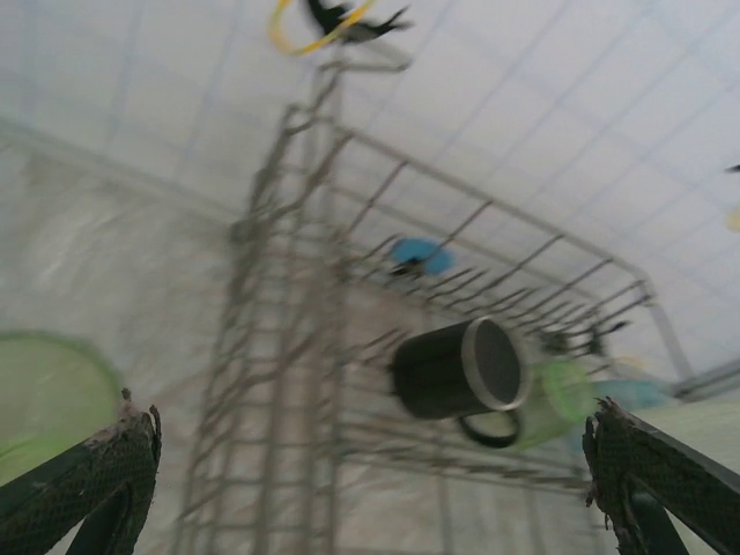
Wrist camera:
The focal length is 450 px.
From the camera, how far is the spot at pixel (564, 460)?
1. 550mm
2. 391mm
1. 550mm
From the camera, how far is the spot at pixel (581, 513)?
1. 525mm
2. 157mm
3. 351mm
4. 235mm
1. 525mm
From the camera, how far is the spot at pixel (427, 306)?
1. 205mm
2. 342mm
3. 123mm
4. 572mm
4. 572mm
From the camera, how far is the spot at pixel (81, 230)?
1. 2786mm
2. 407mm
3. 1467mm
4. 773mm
2. 407mm
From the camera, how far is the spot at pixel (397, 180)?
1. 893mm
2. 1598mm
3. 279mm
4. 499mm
4. 499mm
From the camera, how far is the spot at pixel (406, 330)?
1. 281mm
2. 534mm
2. 534mm
